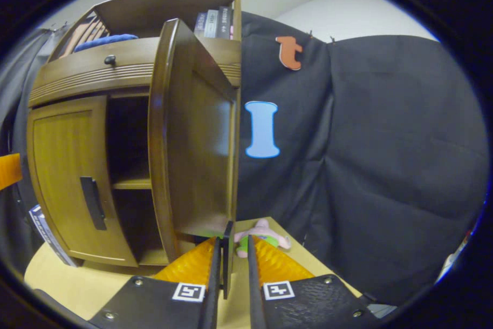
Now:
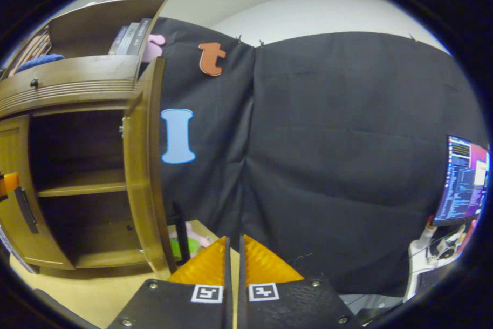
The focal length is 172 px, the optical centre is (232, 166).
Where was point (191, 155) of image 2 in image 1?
[276, 151]
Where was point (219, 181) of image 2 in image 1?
[298, 179]
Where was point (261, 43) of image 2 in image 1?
[332, 40]
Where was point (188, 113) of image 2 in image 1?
[273, 107]
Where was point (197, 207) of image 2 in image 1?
[273, 204]
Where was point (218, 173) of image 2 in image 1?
[298, 170]
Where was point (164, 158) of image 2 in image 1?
[248, 151]
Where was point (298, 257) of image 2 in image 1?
[357, 262]
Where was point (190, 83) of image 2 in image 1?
[272, 76]
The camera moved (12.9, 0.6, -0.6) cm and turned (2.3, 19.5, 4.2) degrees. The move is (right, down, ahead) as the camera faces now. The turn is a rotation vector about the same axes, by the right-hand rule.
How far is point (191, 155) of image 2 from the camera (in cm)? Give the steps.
Match in image 1: (276, 151)
Lens distortion: small
Without the rotation = (276, 151) rotated by (-2.3, -19.5, -4.2) degrees = (216, 157)
Parallax in x = 216 − 191 = 25 px
Pixels from centre = 216 − 232 = -16 px
Depth = (focal length × move right − pixels from centre × move ahead) ÷ parallax = (172 × 12.9 − (-16) × (-0.6)) ÷ 25 = (2218.8 − 9.6) ÷ 25 = 2209.2 ÷ 25 = 88.4 cm
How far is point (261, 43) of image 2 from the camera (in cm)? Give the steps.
Match in image 1: (332, 40)
Lens distortion: too large to triangulate
Depth by eye ≈ 91.9 cm
